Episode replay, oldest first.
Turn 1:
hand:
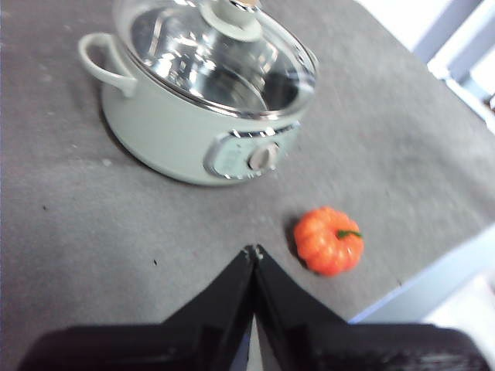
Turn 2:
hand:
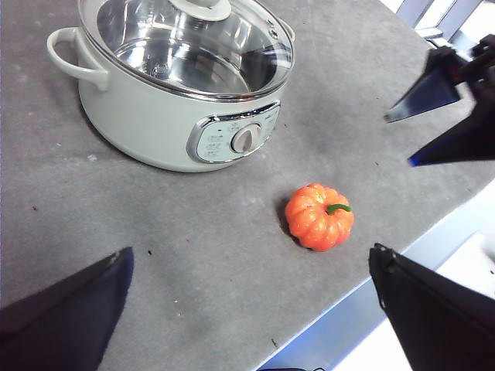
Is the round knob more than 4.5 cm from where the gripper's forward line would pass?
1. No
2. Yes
1
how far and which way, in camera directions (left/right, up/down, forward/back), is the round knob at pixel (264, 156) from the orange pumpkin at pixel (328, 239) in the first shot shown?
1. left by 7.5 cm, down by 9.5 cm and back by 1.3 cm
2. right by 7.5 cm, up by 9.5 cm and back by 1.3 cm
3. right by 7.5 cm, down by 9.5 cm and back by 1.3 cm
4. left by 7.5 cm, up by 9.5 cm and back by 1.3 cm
4
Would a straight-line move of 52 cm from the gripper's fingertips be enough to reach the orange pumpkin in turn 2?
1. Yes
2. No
1
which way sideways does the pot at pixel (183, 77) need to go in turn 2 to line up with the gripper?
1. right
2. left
1
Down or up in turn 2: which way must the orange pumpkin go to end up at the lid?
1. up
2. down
1
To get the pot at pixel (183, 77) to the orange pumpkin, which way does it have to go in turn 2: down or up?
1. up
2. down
2
